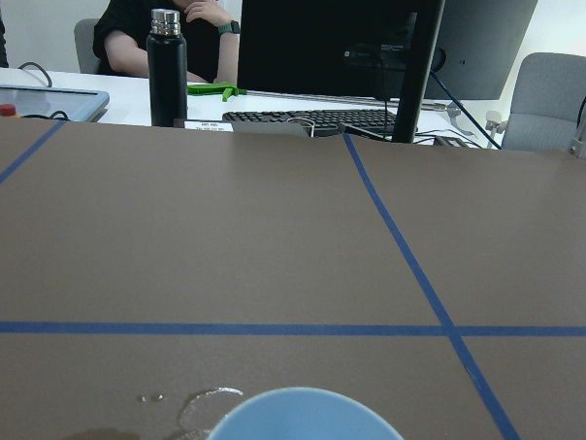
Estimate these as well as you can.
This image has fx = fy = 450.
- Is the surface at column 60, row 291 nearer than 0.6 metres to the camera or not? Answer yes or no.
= Yes
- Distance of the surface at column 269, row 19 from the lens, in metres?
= 0.675
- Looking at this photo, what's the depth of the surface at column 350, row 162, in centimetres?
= 58.8
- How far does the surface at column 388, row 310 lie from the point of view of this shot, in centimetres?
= 34.1
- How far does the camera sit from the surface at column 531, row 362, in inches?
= 12.2
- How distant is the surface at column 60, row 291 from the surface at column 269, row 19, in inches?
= 20.4
